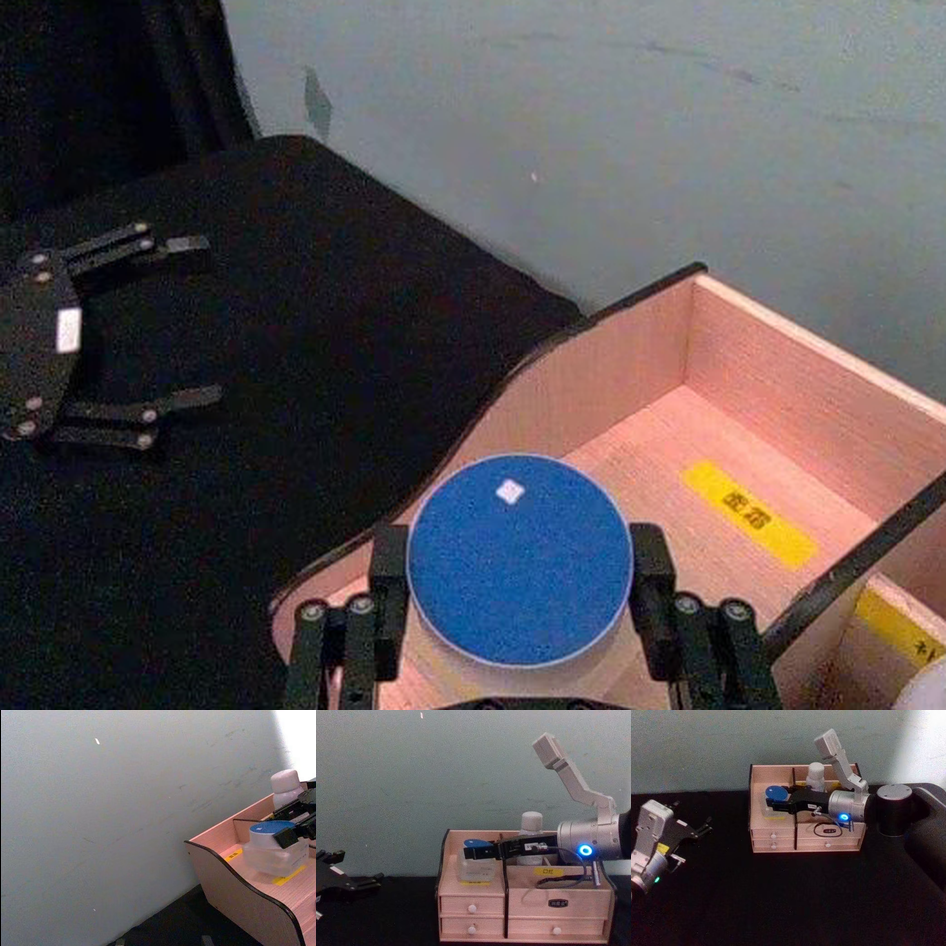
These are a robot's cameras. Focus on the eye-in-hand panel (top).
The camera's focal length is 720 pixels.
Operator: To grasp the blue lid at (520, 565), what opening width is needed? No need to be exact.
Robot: 47 mm.
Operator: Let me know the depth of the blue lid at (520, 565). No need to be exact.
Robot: 148 mm.
